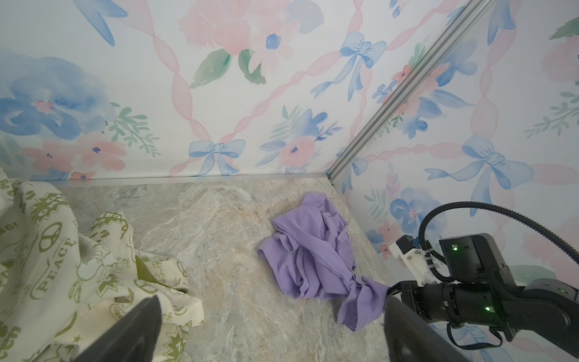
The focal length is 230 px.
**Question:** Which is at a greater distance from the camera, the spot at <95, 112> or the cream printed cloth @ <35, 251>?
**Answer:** The spot at <95, 112>

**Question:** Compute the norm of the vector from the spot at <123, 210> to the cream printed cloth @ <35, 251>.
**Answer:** 0.200 m

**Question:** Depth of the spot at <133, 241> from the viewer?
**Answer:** 0.390 m

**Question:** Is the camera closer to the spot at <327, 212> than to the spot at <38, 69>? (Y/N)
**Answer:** N

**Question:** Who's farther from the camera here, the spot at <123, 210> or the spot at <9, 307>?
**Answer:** The spot at <123, 210>

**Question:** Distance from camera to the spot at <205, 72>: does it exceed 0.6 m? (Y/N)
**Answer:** N

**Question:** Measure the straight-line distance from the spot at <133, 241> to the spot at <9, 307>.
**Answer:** 0.195 m

